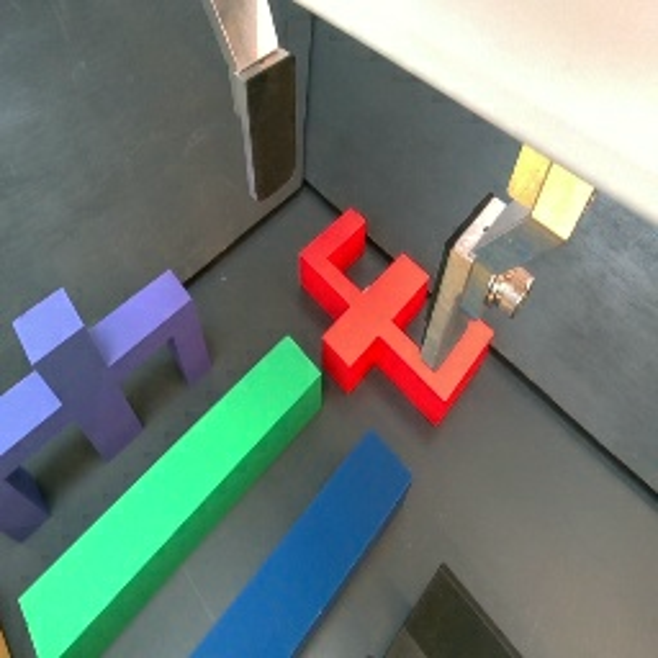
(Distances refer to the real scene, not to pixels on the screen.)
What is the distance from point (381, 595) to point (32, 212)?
329 millimetres

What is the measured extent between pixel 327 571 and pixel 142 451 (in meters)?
0.16

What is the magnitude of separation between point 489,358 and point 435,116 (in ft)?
0.53

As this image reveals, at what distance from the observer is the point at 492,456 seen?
0.30 m

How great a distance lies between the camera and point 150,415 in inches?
12.35

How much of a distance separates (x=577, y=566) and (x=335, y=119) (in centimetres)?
35.1

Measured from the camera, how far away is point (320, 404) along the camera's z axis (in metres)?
0.31

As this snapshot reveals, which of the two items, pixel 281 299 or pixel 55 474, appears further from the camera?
pixel 281 299

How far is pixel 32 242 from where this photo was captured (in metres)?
0.31

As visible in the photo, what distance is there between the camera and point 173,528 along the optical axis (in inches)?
9.39

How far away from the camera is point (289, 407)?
276 mm

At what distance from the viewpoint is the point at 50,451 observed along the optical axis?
0.983 feet

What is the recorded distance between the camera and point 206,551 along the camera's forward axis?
0.877ft

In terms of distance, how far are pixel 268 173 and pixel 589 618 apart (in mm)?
277

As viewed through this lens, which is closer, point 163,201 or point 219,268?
point 163,201

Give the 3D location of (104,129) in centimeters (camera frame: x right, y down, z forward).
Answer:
(-17.9, -12.5, 32.9)

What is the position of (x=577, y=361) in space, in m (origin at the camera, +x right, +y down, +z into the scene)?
(0.194, 0.017, 0.302)

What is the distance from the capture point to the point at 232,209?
0.39 m

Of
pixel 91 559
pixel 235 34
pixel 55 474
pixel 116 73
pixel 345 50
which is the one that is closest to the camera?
pixel 235 34

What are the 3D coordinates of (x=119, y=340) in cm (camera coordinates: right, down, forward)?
(-13.3, 0.4, 26.4)

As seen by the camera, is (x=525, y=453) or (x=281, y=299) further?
(x=281, y=299)

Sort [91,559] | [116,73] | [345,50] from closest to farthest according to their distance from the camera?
[91,559]
[116,73]
[345,50]

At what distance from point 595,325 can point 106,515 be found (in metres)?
0.35
